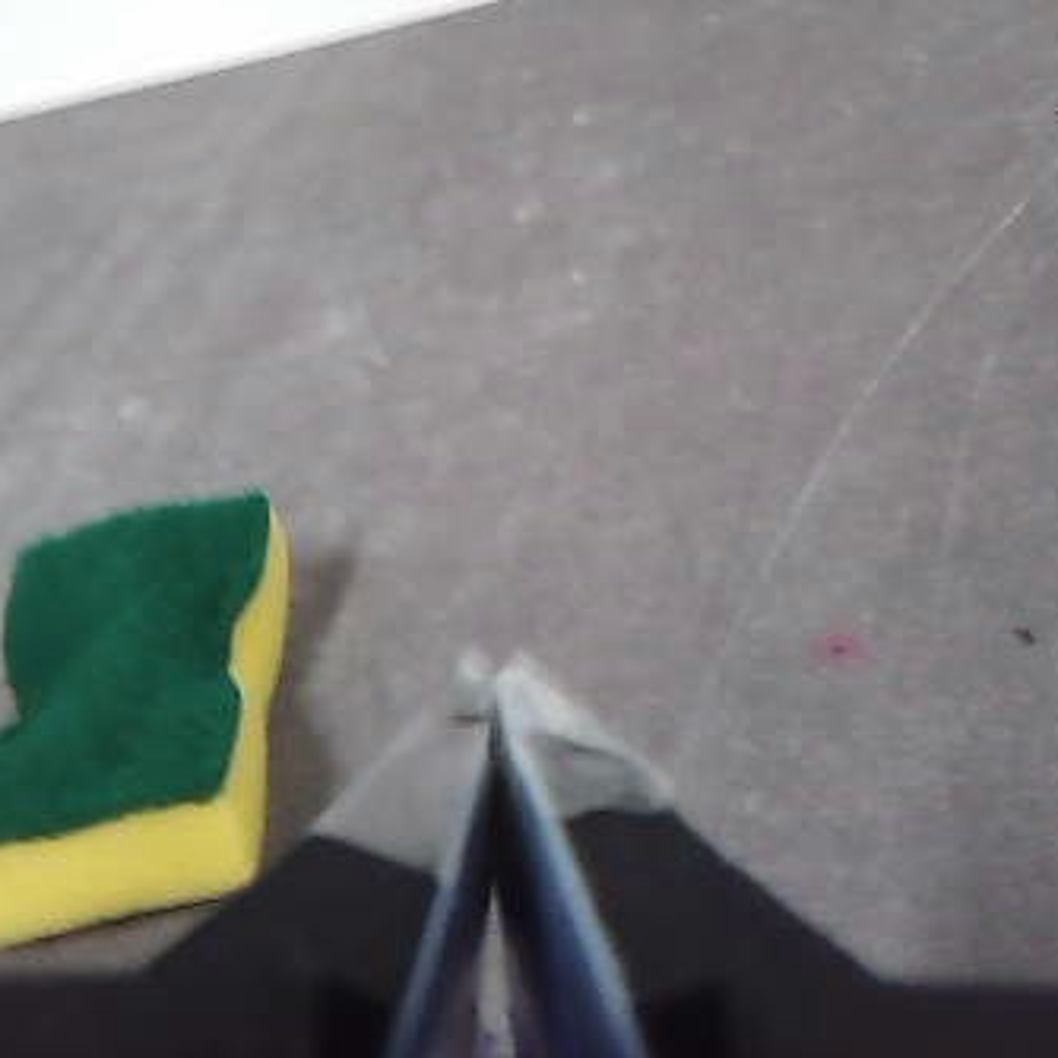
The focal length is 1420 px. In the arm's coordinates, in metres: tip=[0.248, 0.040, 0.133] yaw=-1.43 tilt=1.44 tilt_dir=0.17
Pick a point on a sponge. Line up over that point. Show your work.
Sponge: at (115, 803)
Going straight down, the gripper lands: below the image
Error right in the image: about -0.095 m
Error up in the image: about 0.099 m
Image right, in the arm's axes = (cos(yaw), sin(yaw)) = (cos(-1.43), sin(-1.43)) = (0.140, -0.990)
Image up, in the arm's axes = (-sin(yaw), cos(yaw)) = (0.990, 0.140)
Move = error right * image right + error up * image up = -0.095 * (0.140, -0.990) + 0.099 * (0.990, 0.140) = (0.085, 0.108) m
Target = tip + move = (0.248, 0.040) + (0.085, 0.108) = (0.333, 0.148) m
Distance to move = sqrt(0.085^2 + 0.108^2) = 0.137 m
Lined up before moving (within 0.02 m)? 0.137 >= 0.02, so no
